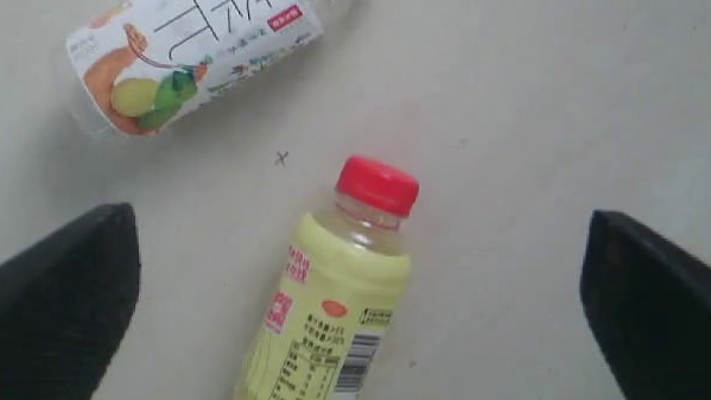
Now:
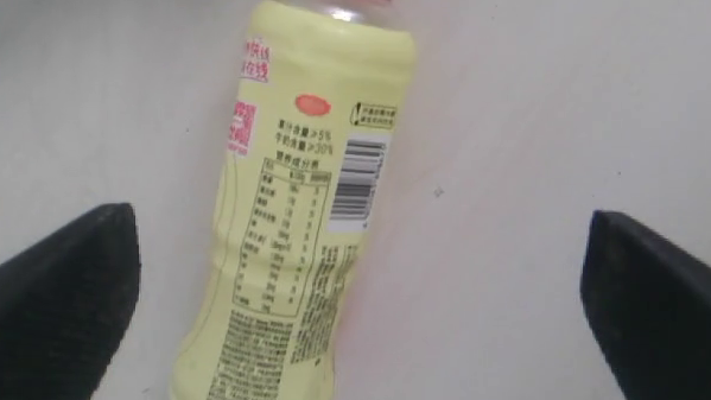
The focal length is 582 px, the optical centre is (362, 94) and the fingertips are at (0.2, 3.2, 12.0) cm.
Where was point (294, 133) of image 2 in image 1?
[318, 327]
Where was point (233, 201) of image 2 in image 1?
[264, 367]
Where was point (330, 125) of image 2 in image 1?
[345, 323]
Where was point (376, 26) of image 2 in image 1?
[385, 254]
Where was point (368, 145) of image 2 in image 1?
[368, 337]
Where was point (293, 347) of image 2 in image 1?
out of view
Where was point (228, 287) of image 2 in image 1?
out of view
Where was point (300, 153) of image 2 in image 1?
[321, 343]
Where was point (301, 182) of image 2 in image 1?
[318, 363]
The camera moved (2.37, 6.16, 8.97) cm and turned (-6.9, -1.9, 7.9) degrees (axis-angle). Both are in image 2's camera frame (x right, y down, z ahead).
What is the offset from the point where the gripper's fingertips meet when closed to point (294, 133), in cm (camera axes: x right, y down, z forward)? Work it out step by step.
Same point in image 1: (318, 327)
Lens distortion: small
Without the rotation = (318, 327) rotated by (6.9, 1.9, -7.9) degrees = (365, 251)
Shift in y = 251 - 133 = 118 px
Pixels from centre = 251 - 94 = 157 px
Depth = (focal length × move down - pixels from centre × move ahead) / shift = (582 × 6.16 - 157 × 8.97) / 118 = (3585.12 - 1408.29) / 118 = 2176.83 / 118 = 18.4 cm
Right of the camera = (x - centre x) × depth / focal length = (294 - 362) × 18.4 / 582 = -2.1 cm
Down from the camera = (y - centre y) × depth / focal length = (133 - 94) × 18.4 / 582 = 1.2 cm
From the fingertips = (right, down, depth) - fingertips = (-2.1, 1.2, 18.4) - (0.2, 3.2, 12.0) = (-2.3, -2.0, 6.4) cm
Between the fingers? no
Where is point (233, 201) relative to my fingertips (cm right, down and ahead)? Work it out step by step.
Same point in image 1: (264, 367)
Lens distortion: small
Without the rotation = (264, 367) rotated by (6.9, 1.9, -7.9) degrees = (320, 294)
Shift in y = 294 - 201 = 93 px
Pixels from centre = 294 - 94 = 200 px
Depth = (focal length × move down - pixels from centre × move ahead) / shift = (582 × 6.16 - 200 × 8.97) / 93 = (3585.12 - 1794) / 93 = 1791.12 / 93 = 19.3 cm
Right of the camera = (x - centre x) × depth / focal length = (233 - 362) × 19.3 / 582 = -4.3 cm
Down from the camera = (y - centre y) × depth / focal length = (201 - 94) × 19.3 / 582 = 3.5 cm
From the fingertips = (right, down, depth) - fingertips = (-4.3, 3.5, 19.3) - (0.2, 3.2, 12.0) = (-4.5, 0.3, 7.3) cm
Between the fingers? no
